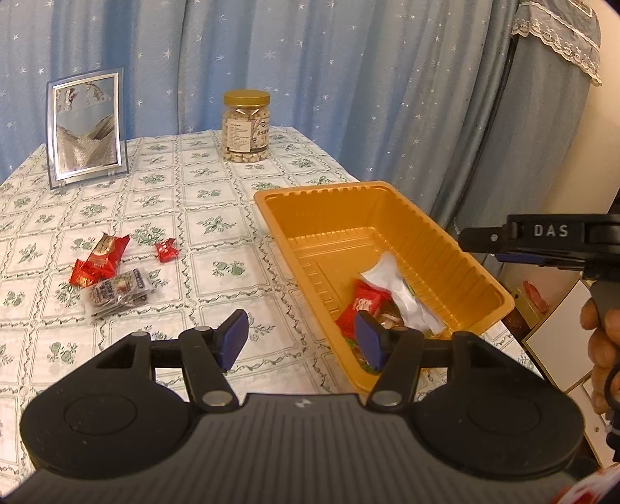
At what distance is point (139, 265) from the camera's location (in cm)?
31.2

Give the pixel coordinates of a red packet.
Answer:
(364,304)

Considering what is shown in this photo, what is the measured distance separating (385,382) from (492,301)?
10.93 inches

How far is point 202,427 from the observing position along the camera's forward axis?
49mm

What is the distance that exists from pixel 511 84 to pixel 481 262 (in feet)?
2.697

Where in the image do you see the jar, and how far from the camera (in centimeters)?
(245, 126), 51.5 centimeters

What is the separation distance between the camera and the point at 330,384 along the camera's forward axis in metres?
0.237

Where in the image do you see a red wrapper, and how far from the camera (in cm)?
(101, 258), 27.9 cm

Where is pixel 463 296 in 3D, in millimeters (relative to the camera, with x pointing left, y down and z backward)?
(-190, 60, -303)

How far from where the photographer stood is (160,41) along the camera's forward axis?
50.8 centimetres

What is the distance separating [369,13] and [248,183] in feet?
2.410

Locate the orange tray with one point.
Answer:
(457, 252)

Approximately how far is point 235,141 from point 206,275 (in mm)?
321

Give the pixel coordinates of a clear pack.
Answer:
[117,291]

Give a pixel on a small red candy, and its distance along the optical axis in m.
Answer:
(167, 250), 0.322 m

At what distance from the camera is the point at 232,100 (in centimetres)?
49.4

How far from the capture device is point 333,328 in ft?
0.696

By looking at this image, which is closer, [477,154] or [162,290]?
[162,290]

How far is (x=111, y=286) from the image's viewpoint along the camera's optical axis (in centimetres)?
25.6

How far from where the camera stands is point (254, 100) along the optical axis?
1.633 feet

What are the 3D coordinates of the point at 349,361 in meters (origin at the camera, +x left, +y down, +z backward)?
(-0.033, 0.081, -0.191)

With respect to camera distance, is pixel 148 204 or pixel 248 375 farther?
pixel 148 204

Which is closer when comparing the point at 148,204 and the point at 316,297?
the point at 316,297
